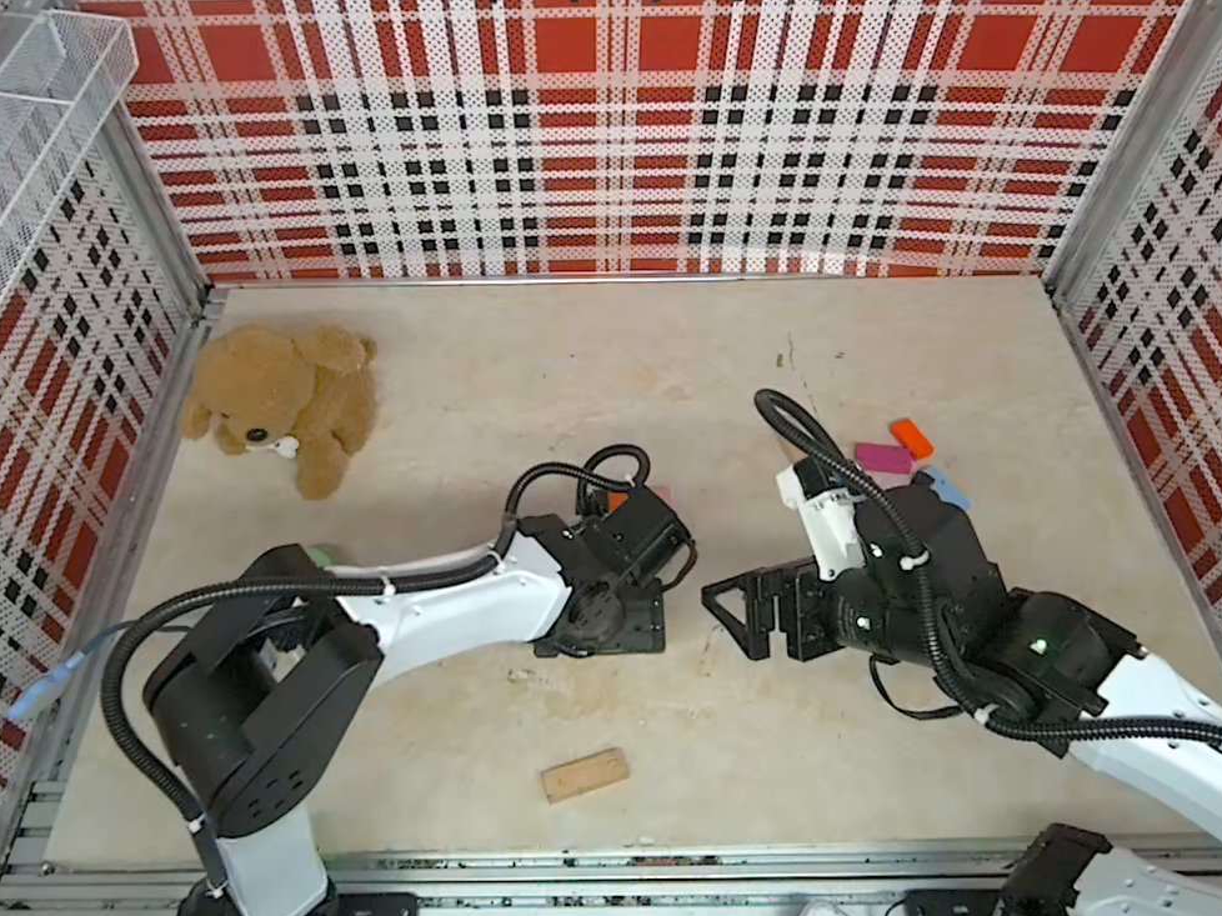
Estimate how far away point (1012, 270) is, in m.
1.252
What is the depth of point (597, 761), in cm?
83.5
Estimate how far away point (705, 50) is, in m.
1.020
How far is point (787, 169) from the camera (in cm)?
115.9
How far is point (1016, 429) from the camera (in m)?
1.075
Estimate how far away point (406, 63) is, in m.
1.025
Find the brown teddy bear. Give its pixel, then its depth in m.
(307, 398), 0.957 m
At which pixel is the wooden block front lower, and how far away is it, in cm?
(584, 774), 83.0 cm
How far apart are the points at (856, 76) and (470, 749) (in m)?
0.826
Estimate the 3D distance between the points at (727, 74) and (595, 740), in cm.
72.5
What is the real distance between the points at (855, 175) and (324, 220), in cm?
68.9
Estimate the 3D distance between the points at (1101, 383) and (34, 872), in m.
1.283
